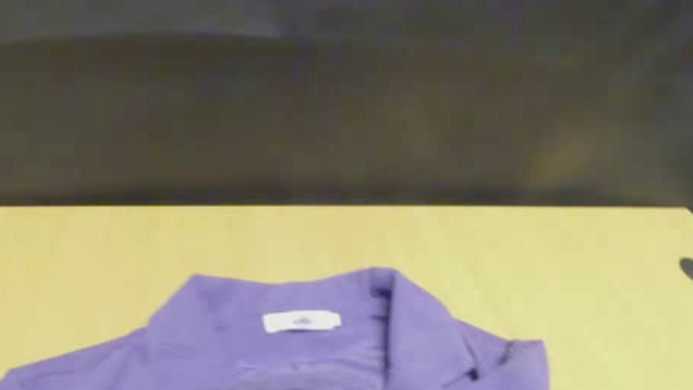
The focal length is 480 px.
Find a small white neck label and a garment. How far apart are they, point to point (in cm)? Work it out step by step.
Small white neck label: pixel (284, 320), depth ~ 36.3 cm
Garment: pixel (405, 381), depth ~ 30.8 cm
Difference across the image ~ 9.4 cm
Depth difference = 36.3 - 30.8 = 5.5 cm
Total distance = sqrt(difference across the image**2 + depth difference**2) = sqrt(9.4**2 + 5.5**2) = 10.9 cm
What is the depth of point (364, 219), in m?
0.517
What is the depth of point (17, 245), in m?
0.407
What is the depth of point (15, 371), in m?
0.275
